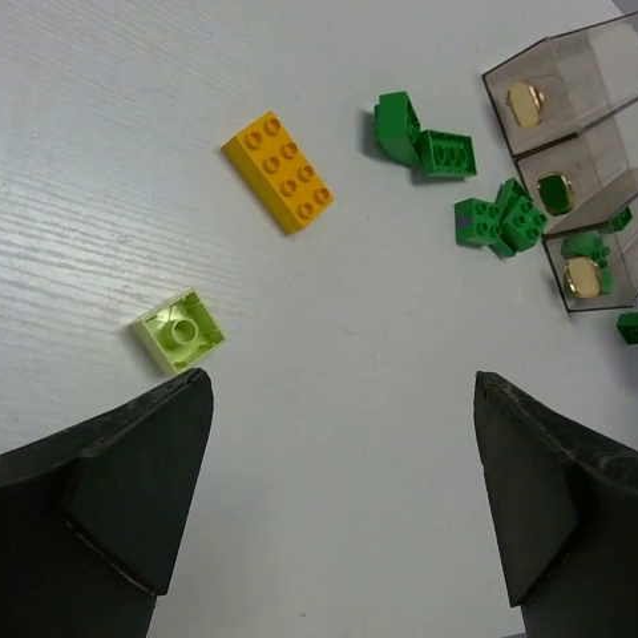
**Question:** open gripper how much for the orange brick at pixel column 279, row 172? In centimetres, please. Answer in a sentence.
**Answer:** The orange brick at pixel column 279, row 172 is approximately 4 cm in width.

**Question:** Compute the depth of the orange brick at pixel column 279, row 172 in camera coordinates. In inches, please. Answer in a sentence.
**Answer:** In this image, the depth of the orange brick at pixel column 279, row 172 is roughly 12 in.

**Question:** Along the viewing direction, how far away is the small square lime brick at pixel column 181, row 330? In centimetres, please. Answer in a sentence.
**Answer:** The small square lime brick at pixel column 181, row 330 is at a depth of 26 cm.

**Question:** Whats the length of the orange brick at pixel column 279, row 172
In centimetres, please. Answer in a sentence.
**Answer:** At full length, the orange brick at pixel column 279, row 172 measures close to 6 cm.

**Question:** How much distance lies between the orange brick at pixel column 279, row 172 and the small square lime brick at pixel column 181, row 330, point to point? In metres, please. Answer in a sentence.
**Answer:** The distance from the orange brick at pixel column 279, row 172 to the small square lime brick at pixel column 181, row 330 is 0.11 m.

